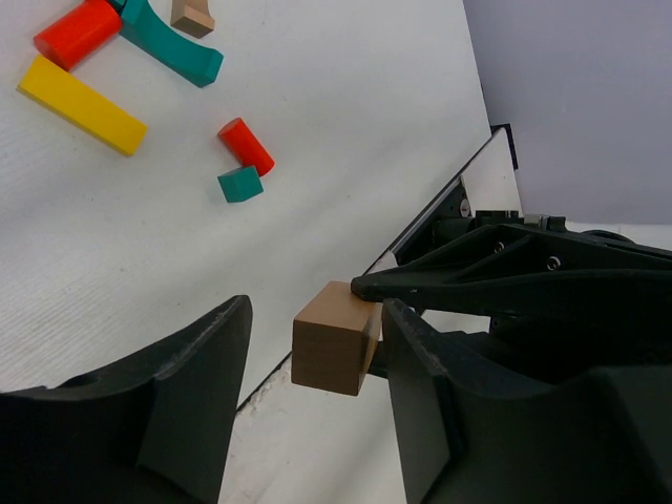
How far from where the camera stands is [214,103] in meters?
0.35

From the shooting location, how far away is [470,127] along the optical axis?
0.66 m

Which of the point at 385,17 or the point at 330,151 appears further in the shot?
the point at 385,17

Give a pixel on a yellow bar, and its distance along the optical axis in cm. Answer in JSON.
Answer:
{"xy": [83, 105], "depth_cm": 26.9}

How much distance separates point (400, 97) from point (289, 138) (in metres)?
0.20

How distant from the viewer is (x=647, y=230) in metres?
0.69

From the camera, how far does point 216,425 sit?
0.11 meters

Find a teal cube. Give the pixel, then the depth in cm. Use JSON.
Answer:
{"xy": [239, 184], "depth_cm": 34.6}

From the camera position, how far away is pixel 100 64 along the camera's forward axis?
285mm

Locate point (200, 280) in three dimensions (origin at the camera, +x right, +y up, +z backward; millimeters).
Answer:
(-113, -19, -353)

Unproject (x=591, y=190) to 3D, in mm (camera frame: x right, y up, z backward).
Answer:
(460, 121, -719)

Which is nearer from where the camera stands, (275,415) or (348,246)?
(275,415)

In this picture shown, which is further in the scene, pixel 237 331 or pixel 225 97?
pixel 225 97

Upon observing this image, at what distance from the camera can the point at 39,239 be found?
10.59 inches

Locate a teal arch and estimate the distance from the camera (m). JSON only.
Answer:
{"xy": [169, 47], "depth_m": 0.306}

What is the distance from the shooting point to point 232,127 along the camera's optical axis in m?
0.34

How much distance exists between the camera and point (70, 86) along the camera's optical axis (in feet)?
0.86

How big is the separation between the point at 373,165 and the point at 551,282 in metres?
0.39

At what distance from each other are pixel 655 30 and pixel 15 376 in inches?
31.45

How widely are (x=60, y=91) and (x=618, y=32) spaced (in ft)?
2.25
